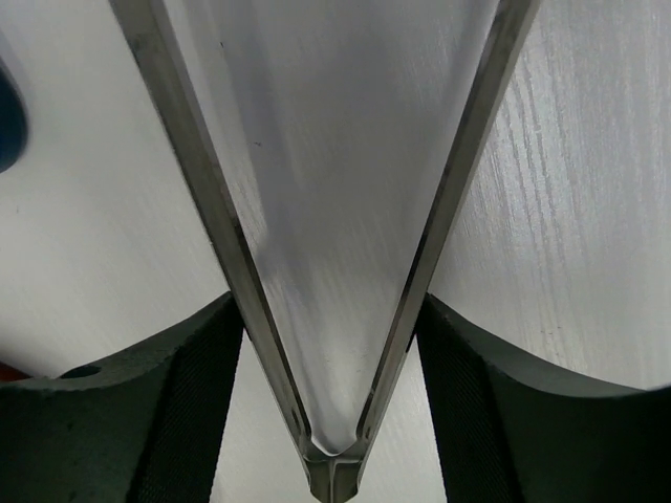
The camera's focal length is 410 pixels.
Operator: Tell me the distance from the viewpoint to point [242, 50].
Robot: about 12.0 centimetres
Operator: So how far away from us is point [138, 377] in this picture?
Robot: about 7.1 centimetres
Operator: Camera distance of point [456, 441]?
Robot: about 10.0 centimetres
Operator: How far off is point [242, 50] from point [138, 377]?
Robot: about 9.5 centimetres
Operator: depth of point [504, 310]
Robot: about 14.9 centimetres
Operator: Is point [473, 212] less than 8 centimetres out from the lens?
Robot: no
